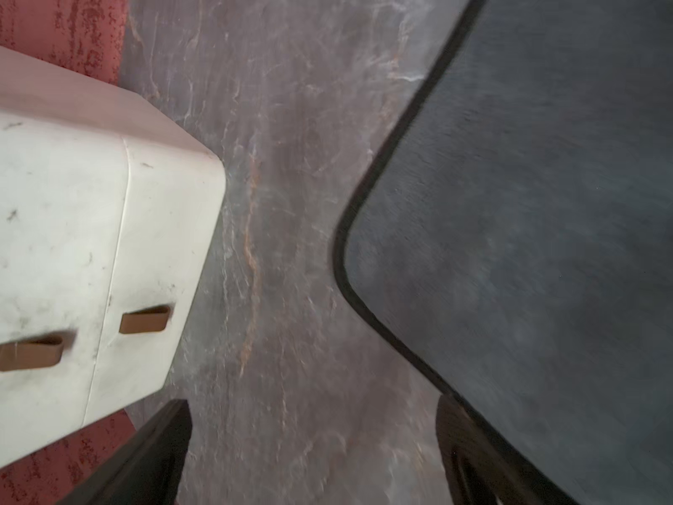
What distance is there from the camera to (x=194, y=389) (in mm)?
281

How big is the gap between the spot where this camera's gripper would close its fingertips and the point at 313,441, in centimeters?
14.1

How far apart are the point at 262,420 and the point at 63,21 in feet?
1.438

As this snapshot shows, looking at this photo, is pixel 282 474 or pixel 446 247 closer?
pixel 446 247

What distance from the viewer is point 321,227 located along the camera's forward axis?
192 millimetres

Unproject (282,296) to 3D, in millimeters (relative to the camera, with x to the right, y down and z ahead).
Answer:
(-42, 31, 214)

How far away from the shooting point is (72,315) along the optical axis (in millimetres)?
184

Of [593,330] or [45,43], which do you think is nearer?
[593,330]

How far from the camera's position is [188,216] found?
219 millimetres

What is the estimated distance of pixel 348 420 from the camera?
7.63 inches

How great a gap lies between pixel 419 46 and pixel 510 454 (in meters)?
0.169

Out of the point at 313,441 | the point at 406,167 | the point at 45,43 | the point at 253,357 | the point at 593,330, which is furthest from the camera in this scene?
the point at 45,43

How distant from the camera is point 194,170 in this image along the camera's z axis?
20.9cm

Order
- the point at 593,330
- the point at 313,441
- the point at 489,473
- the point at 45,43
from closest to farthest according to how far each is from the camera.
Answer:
the point at 489,473
the point at 593,330
the point at 313,441
the point at 45,43

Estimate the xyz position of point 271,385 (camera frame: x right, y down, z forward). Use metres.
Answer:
(-0.054, 0.101, 0.227)

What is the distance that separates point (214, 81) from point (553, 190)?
0.249 metres

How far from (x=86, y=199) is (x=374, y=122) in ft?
0.579

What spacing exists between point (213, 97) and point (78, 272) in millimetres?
163

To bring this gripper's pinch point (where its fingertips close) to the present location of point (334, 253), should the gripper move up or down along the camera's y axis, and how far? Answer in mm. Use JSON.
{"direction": "up", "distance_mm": 49}

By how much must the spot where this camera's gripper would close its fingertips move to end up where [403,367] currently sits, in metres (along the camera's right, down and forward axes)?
(0.047, 0.014, 0.077)

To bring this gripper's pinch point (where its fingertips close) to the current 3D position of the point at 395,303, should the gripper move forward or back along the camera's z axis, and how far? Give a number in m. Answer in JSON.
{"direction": "forward", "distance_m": 0.076}

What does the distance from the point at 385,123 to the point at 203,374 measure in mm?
265

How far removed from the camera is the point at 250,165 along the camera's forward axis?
22.0 centimetres

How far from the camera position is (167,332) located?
0.267 metres

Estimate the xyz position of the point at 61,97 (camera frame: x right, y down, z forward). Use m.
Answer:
(-0.184, -0.097, 0.173)

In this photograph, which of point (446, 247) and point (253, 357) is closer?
point (446, 247)

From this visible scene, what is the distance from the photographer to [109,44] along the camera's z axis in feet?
1.042
